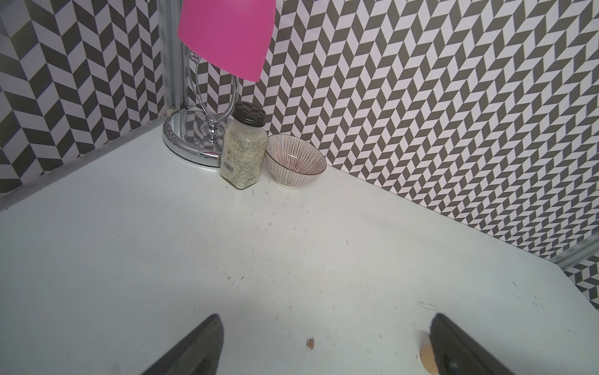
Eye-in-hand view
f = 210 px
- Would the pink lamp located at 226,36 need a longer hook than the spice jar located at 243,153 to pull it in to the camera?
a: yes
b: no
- b
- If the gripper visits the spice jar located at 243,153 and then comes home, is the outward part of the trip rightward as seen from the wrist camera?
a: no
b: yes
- a
